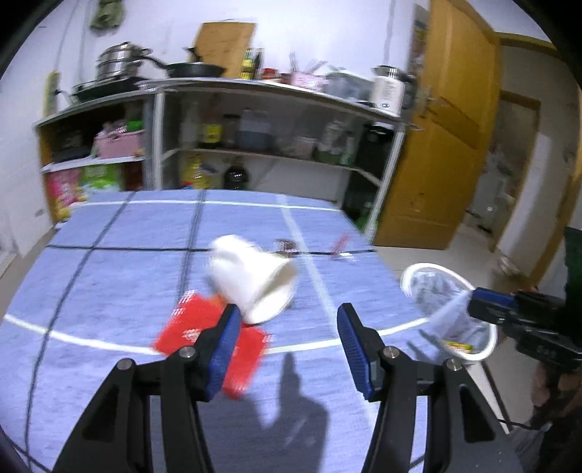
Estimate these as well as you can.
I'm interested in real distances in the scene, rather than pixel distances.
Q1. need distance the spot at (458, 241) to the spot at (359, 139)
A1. ~142.8 centimeters

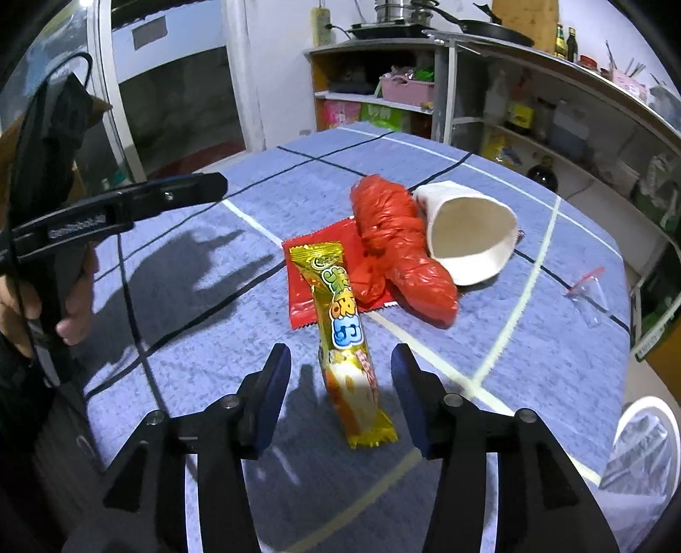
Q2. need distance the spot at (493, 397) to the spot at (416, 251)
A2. ~10.3 centimeters

